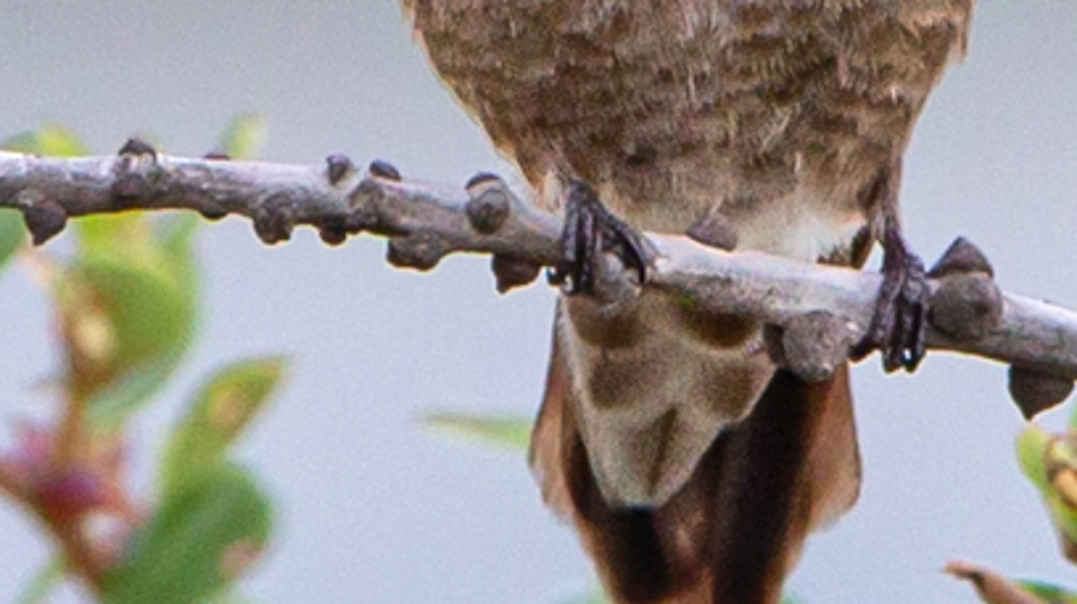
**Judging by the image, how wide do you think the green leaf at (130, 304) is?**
0.3 in.

